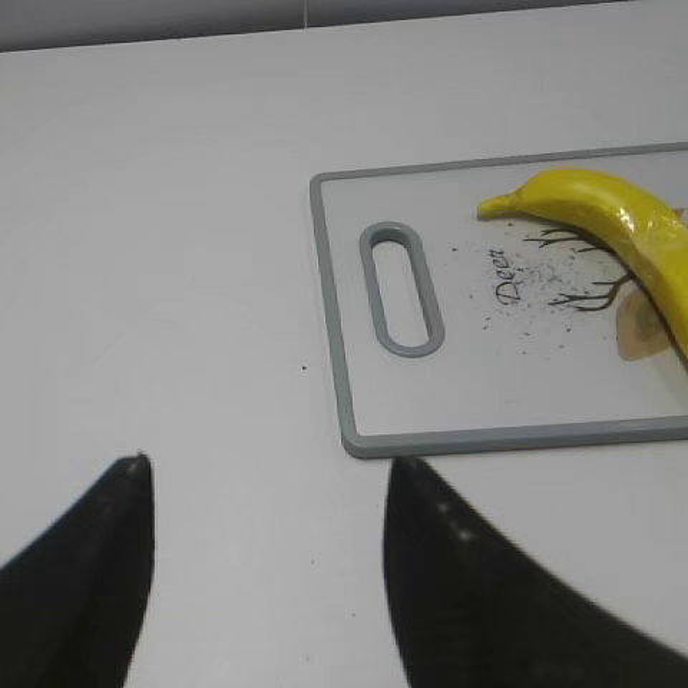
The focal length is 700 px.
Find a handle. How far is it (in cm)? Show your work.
Location: (397, 232)
Edge pixels: (369, 297), (432, 281)
Size in pixels = sqrt((432 - 369)^2 + (297 - 281)^2) = 65 px
True size ≈ 4.1 cm
Depth = focal length * true size / size in pixels = 700 * 4.1 / 65 = 44.2 cm
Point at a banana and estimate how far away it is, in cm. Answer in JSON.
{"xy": [645, 232], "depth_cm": 41.6}
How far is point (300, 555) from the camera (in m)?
0.343
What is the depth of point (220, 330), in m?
0.434
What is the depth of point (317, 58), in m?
0.615
